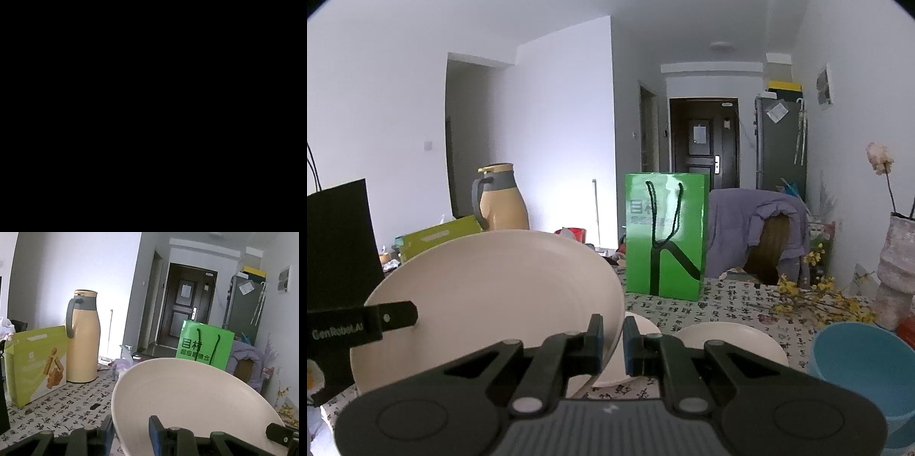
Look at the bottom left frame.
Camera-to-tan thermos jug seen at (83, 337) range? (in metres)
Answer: Approx. 0.647 metres
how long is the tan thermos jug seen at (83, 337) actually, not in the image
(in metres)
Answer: Approx. 0.326 metres
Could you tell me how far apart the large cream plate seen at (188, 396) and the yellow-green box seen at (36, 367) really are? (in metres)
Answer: Approx. 0.441 metres
